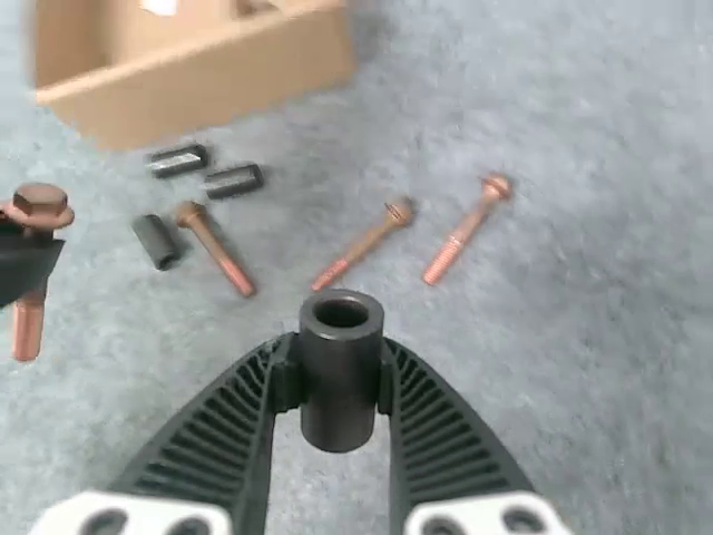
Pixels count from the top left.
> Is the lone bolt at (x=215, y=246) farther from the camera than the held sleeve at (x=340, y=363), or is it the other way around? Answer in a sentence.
Looking at the lone bolt at (x=215, y=246) and the held sleeve at (x=340, y=363), the one further back is the lone bolt.
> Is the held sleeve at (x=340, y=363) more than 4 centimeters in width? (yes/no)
No.
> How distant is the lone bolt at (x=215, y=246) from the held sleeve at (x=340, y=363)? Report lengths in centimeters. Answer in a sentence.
The distance of the held sleeve at (x=340, y=363) from the lone bolt at (x=215, y=246) is about 22.1 centimeters.
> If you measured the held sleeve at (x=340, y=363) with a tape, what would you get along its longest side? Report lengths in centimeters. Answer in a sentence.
The longest measurement of the held sleeve at (x=340, y=363) is around 4.2 centimeters.
